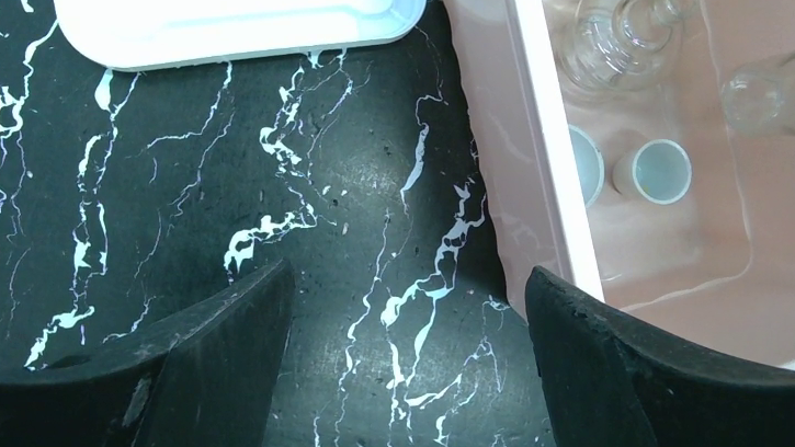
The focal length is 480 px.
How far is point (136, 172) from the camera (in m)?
0.288
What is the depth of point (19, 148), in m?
0.275
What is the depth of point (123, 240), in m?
0.286
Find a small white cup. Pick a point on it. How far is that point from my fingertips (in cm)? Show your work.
Where the fingertips would meet: pixel (407, 273), depth ≈ 14.9 cm
Small white cup: pixel (652, 173), depth ≈ 33.3 cm
Ahead = object depth - fingertip depth = 33.3 - 14.9 = 18.4 cm
Right of the fingertips ≈ 17.1 cm
Down from the fingertips ≈ -4.7 cm
Distance = sqrt(ahead^2 + right^2 + down^2) = sqrt(18.4^2 + 17.1^2 + (-4.7)^2) = 25.6 cm
